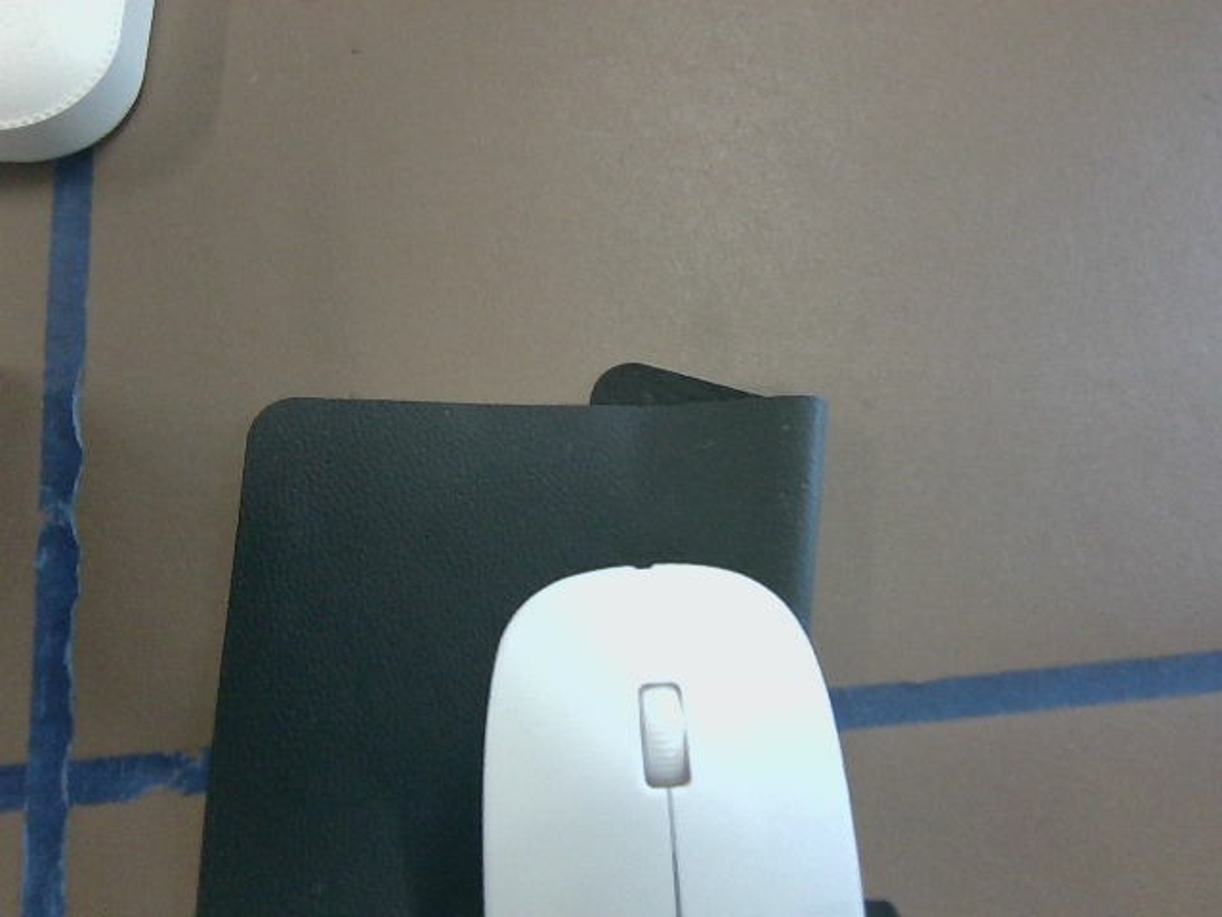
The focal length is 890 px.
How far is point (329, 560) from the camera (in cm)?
20.9
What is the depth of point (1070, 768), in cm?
21.3
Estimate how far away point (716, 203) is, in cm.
24.3
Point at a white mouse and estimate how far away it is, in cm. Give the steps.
Position in the image: (613, 721)
Edges: (485, 741), (837, 741)
Size in the image = 837 − 485 = 352 px
Real size ≈ 5.8 cm
Depth = focal length × real size ÷ size in the image = 890 × 5.8 ÷ 352 = 14.7 cm
